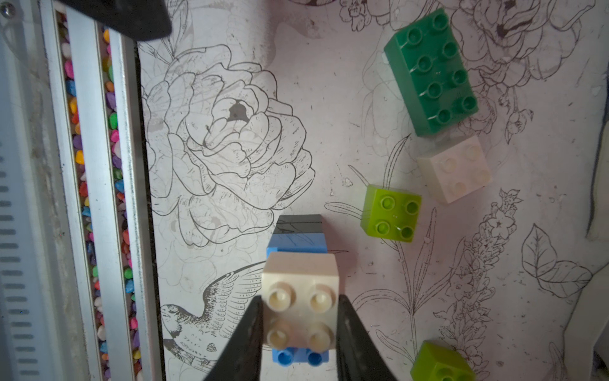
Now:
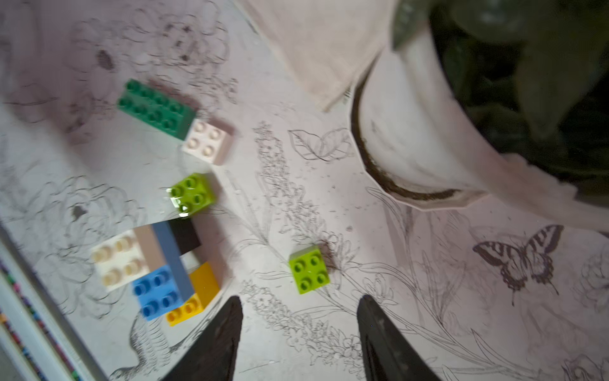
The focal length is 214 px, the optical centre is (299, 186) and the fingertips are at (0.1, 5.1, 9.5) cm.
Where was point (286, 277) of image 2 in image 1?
[403, 357]
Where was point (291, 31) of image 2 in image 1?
out of view
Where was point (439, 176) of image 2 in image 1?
out of view
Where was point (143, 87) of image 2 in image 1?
[449, 35]
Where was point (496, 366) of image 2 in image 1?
out of view
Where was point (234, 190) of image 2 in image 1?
[425, 236]
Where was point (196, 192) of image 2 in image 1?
[410, 223]
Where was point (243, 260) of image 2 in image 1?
[376, 308]
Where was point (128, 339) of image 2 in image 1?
[205, 288]
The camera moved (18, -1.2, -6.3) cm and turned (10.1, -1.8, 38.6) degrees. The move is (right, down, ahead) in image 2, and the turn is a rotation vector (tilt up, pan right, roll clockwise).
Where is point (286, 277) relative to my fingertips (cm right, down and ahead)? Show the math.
In image 1: (403, 357)
Lens distortion: small
Corrected for the turn = (403, 357) rotated by (-10.1, 1.8, -38.6) degrees = (538, 301)
Disparity in x = 538 - 286 = 252 px
Pixels from centre = 538 - 299 = 239 px
Depth = (focal length × move right - pixels from centre × move ahead) / disparity = (214 × 18 - 239 × (-6.3)) / 252 = (3852 - (-1505.7)) / 252 = 5357.7 / 252 = 21.3 cm
Right of the camera ≈ -1.2 cm
Down from the camera ≈ 8.4 cm
Offset = (right, down, depth) - fingertips = (-1.2, 8.4, 21.3) - (0.1, 5.1, 9.5) = (-1.3, 3.3, 11.8) cm
Between the fingers? no
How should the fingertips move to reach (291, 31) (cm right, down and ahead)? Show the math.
In image 1: out of view, so can't triangulate
Depth ≈ 21.9 cm
Right of the camera ≈ -0.8 cm
Down from the camera ≈ -14.7 cm
Offset = (right, down, depth) - fingertips = (-0.8, -14.7, 21.9) - (0.1, 5.1, 9.5) = (-0.9, -19.8, 12.4) cm
Between the fingers? no
